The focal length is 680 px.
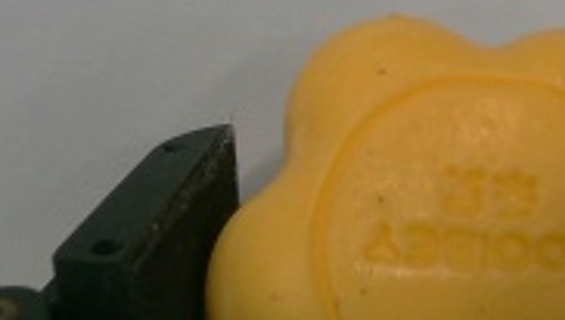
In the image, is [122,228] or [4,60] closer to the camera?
[122,228]

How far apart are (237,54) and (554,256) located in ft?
0.233

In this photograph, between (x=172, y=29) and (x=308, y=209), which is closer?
(x=308, y=209)

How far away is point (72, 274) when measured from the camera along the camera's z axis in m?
0.069

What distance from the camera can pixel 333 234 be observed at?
69 millimetres

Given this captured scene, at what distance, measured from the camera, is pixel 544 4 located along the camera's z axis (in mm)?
115

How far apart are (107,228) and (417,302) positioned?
0.107ft

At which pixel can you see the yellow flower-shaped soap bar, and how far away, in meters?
[479,271], 0.065 meters

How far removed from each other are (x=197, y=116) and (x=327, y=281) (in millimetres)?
56

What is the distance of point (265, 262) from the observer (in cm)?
7.1

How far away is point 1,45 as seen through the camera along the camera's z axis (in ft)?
0.413

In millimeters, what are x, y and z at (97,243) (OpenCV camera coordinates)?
(-18, 8, 71)

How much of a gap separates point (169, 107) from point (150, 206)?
45mm

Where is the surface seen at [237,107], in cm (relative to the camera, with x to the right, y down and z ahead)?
(-0.7, -0.9, 11.7)

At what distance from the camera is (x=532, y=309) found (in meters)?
0.064

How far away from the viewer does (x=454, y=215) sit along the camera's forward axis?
67 millimetres

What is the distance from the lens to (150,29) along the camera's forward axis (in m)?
0.123

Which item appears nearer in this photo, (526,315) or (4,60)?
(526,315)
